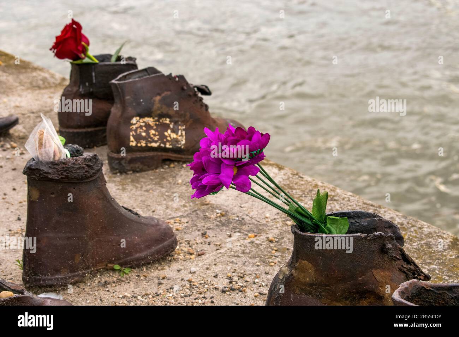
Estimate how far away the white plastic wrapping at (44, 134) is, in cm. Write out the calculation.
Edge pixels: (40, 113), (65, 157)
Actual size ≈ 18.9 cm
Size in pixels = √((65 − 40)² + (157 − 113)²) = 51 px
Focal length ≈ 620 px
Depth = focal length × actual size / size in pixels = 620 × 18.9 / 51 = 229.8 cm
